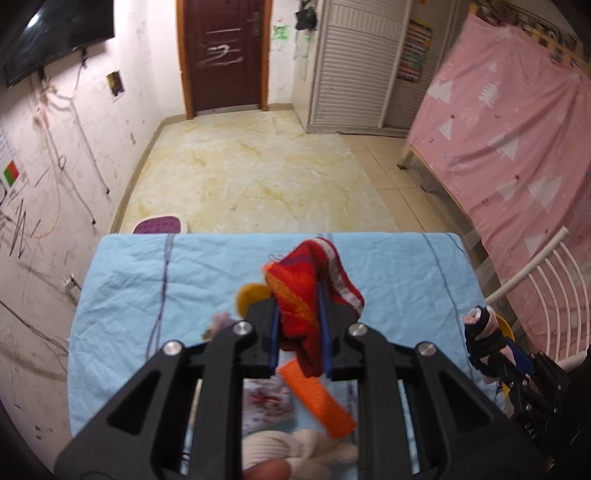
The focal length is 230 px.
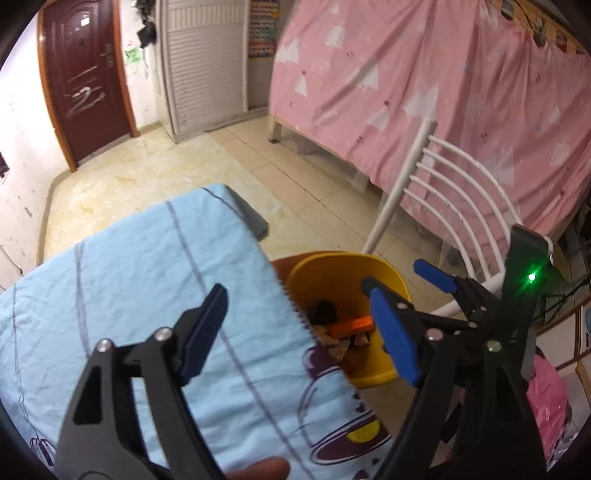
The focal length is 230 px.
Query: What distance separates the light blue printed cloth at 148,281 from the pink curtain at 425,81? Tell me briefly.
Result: It's about 50.5 in.
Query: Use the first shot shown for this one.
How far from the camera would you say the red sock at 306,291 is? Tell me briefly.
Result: 3.9 in, roughly.
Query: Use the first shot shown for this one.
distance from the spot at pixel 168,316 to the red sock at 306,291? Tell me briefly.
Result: It's about 7.8 in.
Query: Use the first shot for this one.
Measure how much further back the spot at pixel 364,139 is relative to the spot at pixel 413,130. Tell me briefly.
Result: Looks like 20.6 in.
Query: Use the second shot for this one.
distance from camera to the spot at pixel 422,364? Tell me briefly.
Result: Around 2.4 in.
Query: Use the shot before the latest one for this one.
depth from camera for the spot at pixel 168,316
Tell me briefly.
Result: It's about 8.4 in away.
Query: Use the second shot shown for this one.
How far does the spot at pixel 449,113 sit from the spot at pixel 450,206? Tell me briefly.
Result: It comes to 29.1 in.
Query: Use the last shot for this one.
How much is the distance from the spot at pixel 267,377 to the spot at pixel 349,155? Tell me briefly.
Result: ~51.3 in
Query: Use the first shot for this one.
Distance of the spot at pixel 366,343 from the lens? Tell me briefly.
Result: 2.7 in from the camera.
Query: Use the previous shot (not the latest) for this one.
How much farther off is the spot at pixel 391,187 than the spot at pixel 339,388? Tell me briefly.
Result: 55.9 in farther.
